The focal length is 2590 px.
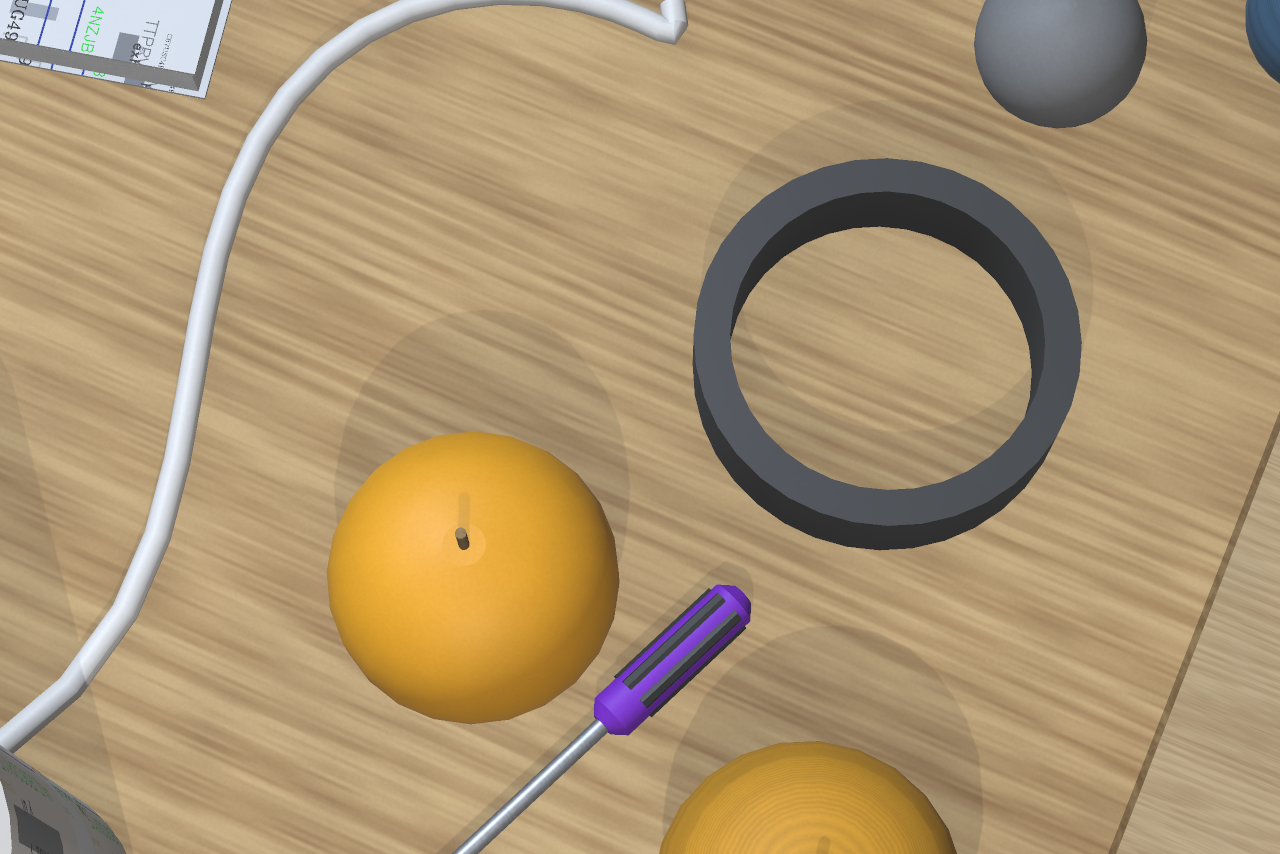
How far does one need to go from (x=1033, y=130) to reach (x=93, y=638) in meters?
0.269

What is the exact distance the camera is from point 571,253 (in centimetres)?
65.8

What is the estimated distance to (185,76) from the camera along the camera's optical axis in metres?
0.663

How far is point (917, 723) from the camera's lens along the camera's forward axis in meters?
0.623

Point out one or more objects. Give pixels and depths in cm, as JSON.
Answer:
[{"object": "screwdriver", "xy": [637, 692], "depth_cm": 61.3}]

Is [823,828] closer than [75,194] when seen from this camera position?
Yes

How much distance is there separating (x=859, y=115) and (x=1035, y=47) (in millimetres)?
56

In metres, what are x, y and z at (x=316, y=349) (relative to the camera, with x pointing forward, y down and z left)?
(0.651, -0.019, 0.081)

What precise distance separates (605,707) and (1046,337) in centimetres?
13.8

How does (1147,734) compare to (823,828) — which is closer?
(823,828)

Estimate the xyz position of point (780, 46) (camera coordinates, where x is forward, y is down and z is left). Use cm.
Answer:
(67.4, -9.9, -3.7)

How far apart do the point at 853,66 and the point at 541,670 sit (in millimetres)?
191

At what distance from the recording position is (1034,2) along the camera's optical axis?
63.2 cm

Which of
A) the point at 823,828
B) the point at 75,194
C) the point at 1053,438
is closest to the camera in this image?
the point at 823,828

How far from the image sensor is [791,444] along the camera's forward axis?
25.32 inches

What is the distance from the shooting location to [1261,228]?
2.160 feet

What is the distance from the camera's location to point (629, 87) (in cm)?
67.1

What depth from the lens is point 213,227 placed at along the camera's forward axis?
654mm
